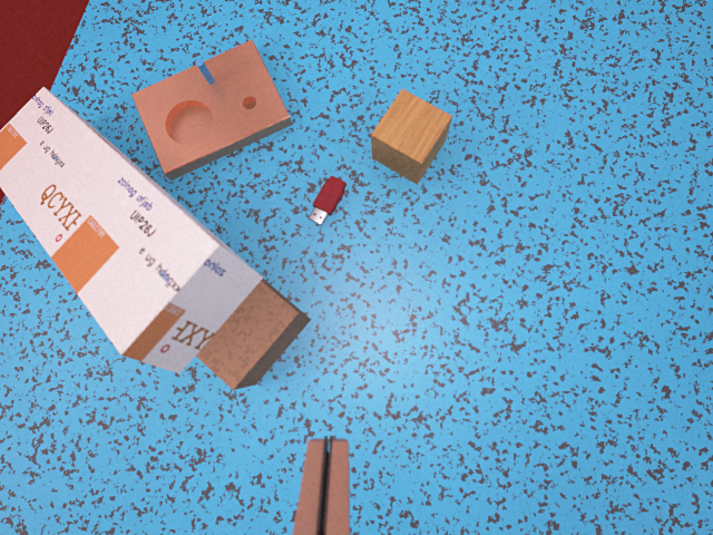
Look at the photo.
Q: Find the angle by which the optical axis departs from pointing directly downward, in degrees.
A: 11 deg
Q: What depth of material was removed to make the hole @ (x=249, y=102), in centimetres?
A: 0.6 centimetres
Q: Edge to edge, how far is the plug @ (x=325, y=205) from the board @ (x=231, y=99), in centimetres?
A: 3.8 centimetres
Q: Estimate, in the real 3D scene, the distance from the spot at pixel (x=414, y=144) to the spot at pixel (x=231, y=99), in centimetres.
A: 10.4 centimetres
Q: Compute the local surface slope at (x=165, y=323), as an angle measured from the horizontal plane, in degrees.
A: 68 deg
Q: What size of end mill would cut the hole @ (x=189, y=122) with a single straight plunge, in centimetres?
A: 2.6 centimetres
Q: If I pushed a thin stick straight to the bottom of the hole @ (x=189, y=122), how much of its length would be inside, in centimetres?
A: 0.6 centimetres
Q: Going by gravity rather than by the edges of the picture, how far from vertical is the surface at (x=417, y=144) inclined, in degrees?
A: 90 deg
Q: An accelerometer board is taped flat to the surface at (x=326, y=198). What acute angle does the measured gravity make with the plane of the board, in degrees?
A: 90 deg
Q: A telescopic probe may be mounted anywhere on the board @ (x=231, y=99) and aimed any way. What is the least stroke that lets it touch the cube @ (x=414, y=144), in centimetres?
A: 4.7 centimetres
